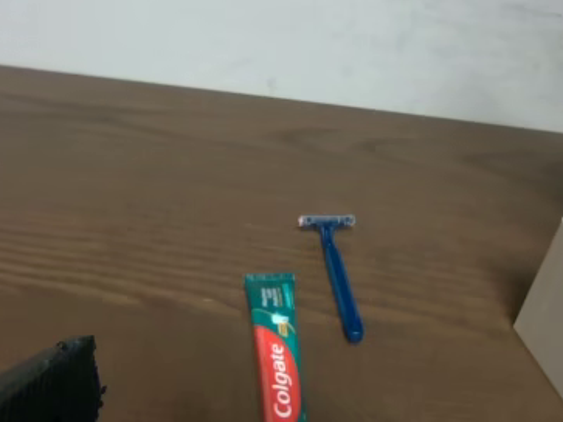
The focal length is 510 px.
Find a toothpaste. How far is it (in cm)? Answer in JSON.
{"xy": [269, 287], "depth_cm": 32.5}
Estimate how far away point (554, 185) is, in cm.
51.4
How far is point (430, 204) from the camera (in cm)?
45.7
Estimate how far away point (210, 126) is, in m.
0.534
